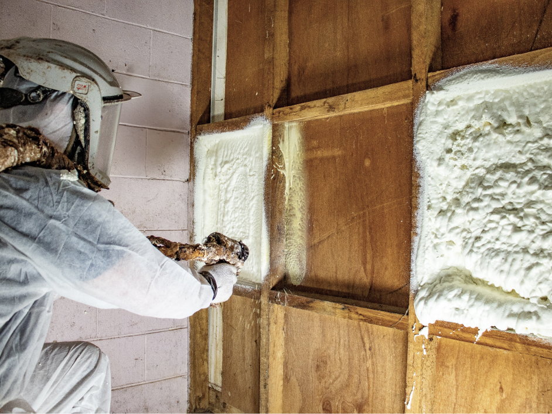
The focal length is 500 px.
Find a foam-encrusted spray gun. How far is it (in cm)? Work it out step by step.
Position in the image: (206, 250)
Edges: (151, 243), (248, 253)
Apparent size = √((248 - 151)² + (253 - 243)²) = 98 px
Physical size ≈ 30.7 cm
Distance from the camera = focal length × physical size / apparent size = 500 × 30.7 / 98 = 156.6 cm
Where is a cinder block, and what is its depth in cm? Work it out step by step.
Position in the image: (105, 40)
Edges: (53, 16), (149, 58)
Apparent size = √((149 - 53)² + (58 - 16)²) = 105 px
Physical size ≈ 40.4 cm
Distance from the camera = focal length × physical size / apparent size = 500 × 40.4 / 105 = 192.4 cm
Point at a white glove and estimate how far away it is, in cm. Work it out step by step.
Position in the image: (222, 280)
Edges: (218, 263), (227, 300)
Apparent size = √((227 - 218)² + (300 - 263)²) = 38 px
Physical size ≈ 11.4 cm
Distance from the camera = focal length × physical size / apparent size = 500 × 11.4 / 38 = 150.0 cm
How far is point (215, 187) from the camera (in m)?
2.02
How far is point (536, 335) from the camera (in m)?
1.15
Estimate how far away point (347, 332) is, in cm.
152.1
